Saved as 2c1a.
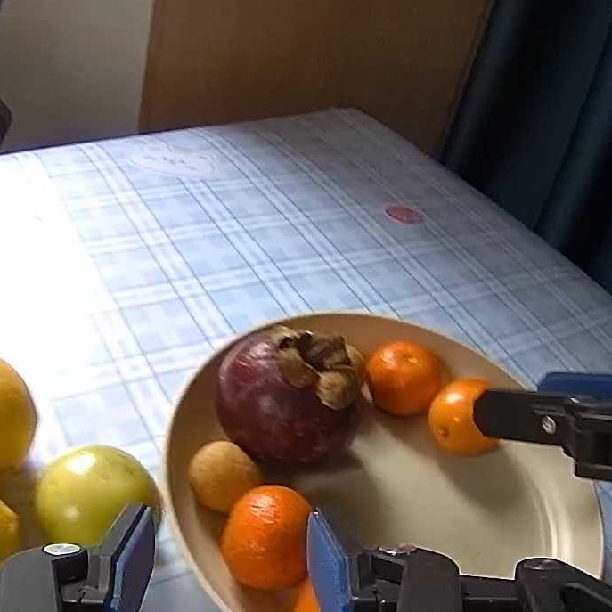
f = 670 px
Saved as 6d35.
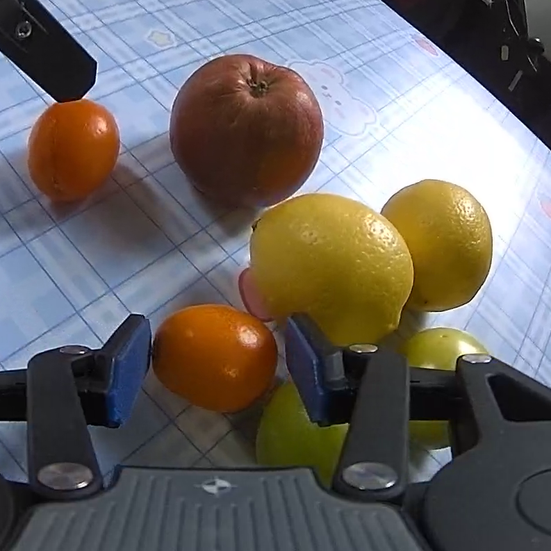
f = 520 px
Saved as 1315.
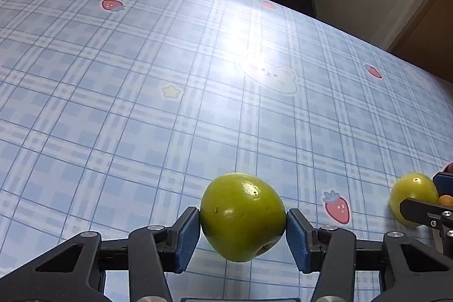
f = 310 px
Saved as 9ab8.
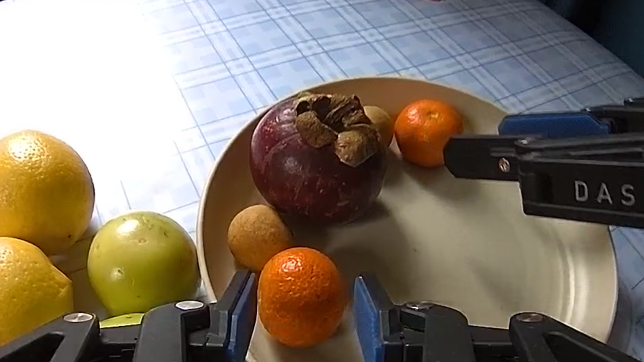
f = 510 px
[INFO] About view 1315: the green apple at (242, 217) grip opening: 4.1 centimeters
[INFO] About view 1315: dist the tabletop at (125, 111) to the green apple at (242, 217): 13.7 centimeters
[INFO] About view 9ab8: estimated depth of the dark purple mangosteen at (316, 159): 20.7 centimeters
